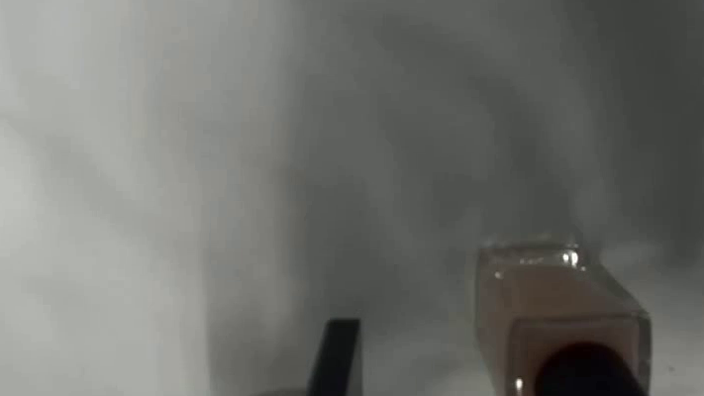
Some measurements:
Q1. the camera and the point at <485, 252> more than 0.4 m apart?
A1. nope

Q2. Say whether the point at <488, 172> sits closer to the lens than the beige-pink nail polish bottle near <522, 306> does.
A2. nope

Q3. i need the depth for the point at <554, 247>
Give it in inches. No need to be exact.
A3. 6 in

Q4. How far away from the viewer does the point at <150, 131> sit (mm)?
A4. 163 mm

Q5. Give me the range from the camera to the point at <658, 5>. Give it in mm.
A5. 152 mm

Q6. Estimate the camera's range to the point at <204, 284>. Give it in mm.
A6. 171 mm

